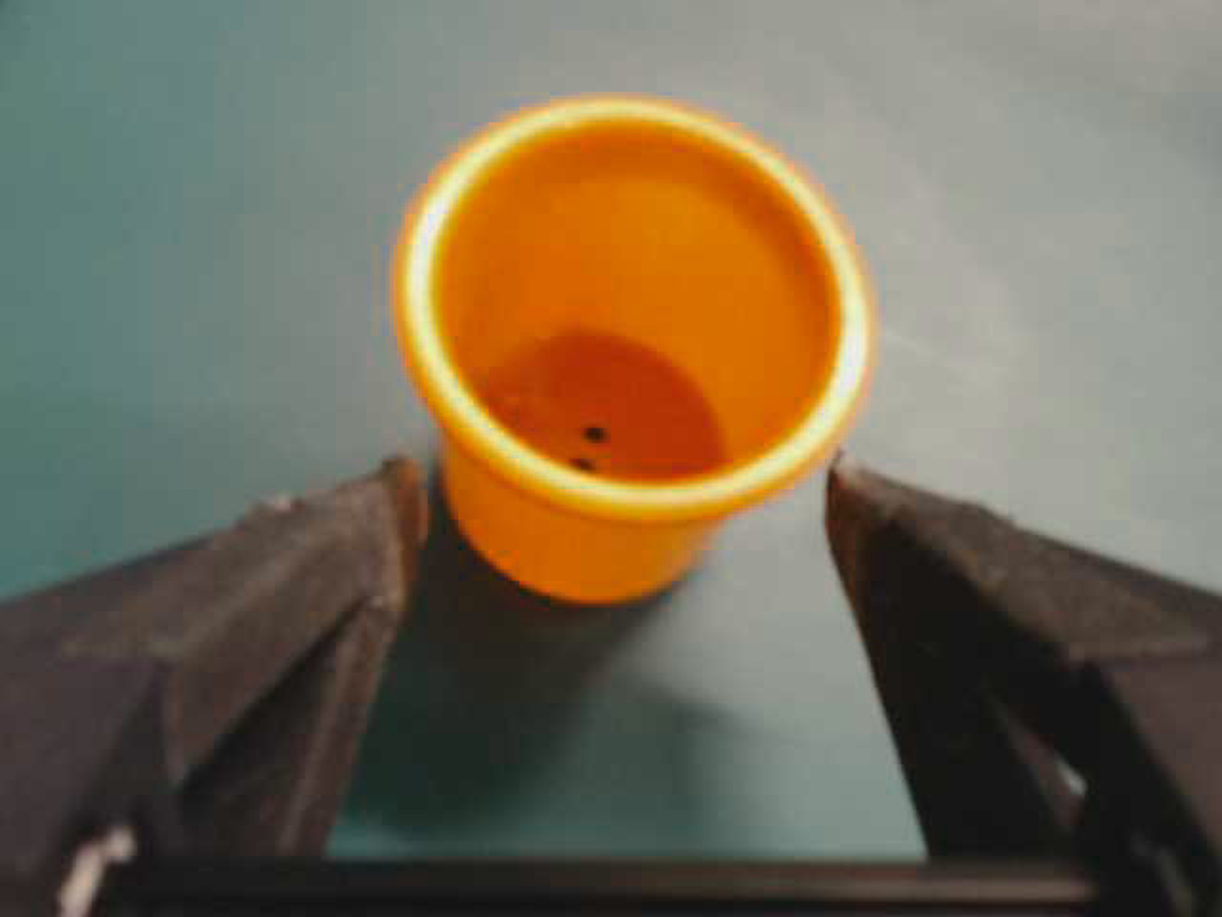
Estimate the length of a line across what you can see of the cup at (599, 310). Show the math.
True size ≈ 5.8 cm
Edges: (466, 146), (755, 502)
Size in pixels = sqrt((755 - 466)^2 + (502 - 146)^2) = 459 px
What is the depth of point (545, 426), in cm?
19.7
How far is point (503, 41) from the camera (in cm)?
23.8
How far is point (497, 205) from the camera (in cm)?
16.1
